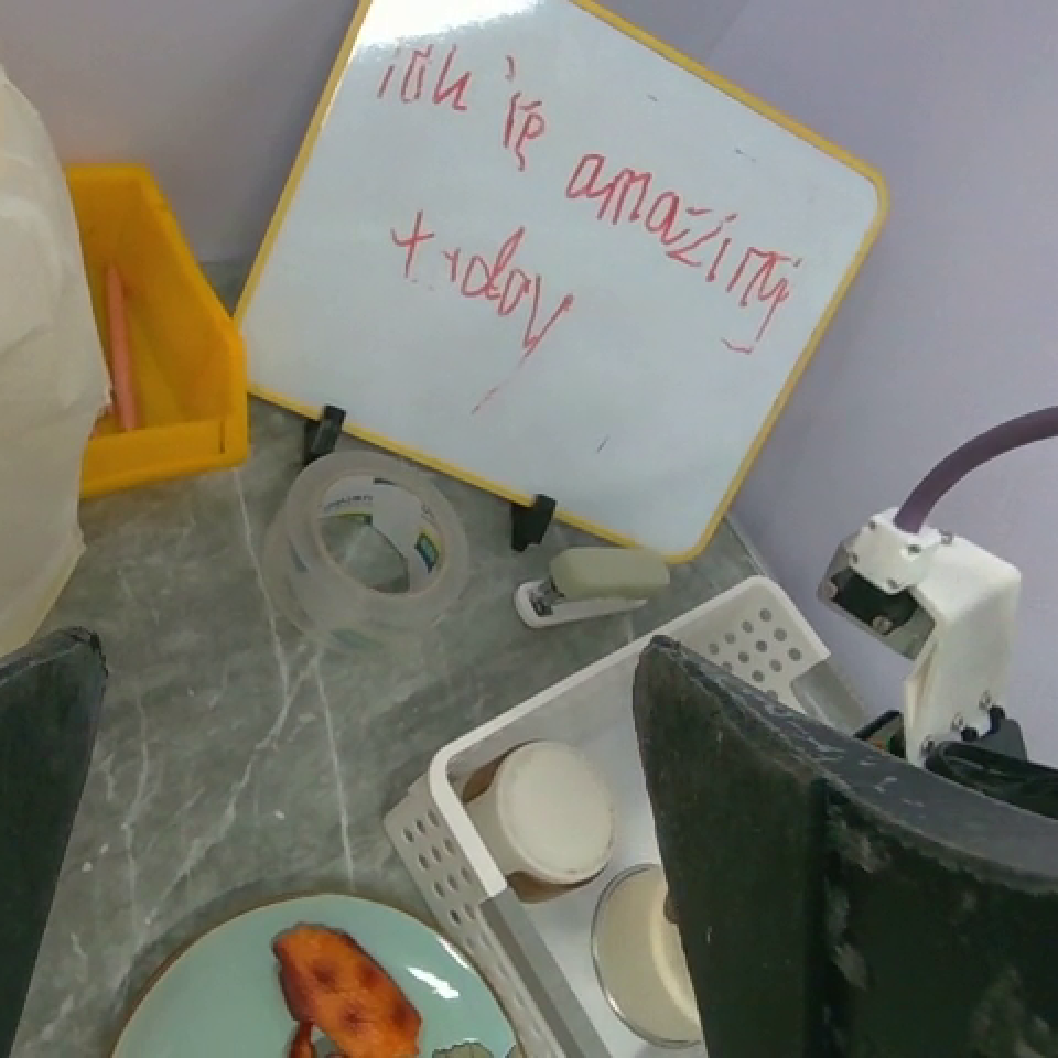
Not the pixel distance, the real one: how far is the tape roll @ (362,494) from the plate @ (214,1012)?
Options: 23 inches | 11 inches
11 inches
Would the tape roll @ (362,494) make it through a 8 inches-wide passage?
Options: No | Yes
Yes
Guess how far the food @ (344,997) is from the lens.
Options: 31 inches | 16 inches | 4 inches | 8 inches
16 inches
